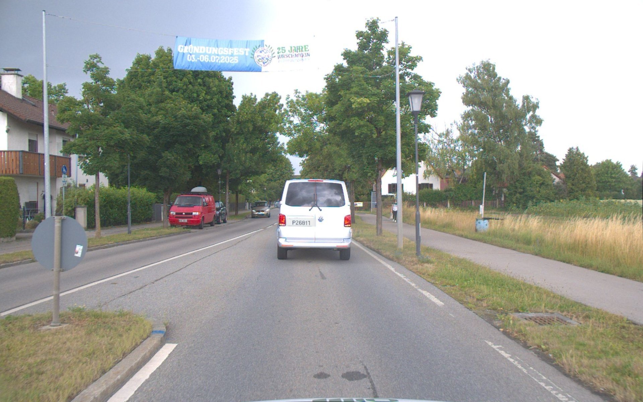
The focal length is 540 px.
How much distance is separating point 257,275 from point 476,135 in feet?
194

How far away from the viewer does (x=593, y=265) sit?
13.2 m

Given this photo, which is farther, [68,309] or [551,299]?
[551,299]

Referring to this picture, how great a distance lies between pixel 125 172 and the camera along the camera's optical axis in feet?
80.4

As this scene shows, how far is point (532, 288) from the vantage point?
31.0 ft

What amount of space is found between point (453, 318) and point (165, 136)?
67.8 feet

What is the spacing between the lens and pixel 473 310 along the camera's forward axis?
7545 mm

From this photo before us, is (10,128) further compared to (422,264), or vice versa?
(10,128)

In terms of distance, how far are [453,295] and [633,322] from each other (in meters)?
2.61

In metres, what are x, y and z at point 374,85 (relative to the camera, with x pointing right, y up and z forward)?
(1.78, 4.00, 20.23)

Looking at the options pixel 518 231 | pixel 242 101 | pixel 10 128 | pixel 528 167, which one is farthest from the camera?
pixel 528 167

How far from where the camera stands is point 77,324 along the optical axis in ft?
19.6

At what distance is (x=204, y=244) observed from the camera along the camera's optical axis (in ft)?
61.8

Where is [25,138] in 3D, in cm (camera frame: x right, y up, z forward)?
(-1741, 328, 3122)

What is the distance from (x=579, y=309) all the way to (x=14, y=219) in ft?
63.6

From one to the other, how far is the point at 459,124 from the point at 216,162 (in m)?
32.1

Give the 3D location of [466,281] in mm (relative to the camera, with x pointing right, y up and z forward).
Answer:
(2573, -1478, 9975)

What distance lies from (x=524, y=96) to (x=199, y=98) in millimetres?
38904

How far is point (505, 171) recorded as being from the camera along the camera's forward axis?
61328 millimetres

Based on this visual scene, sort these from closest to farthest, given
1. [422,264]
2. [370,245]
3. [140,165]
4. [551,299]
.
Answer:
[551,299] → [422,264] → [370,245] → [140,165]

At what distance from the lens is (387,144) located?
2125 cm

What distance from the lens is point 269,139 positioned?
48805 millimetres
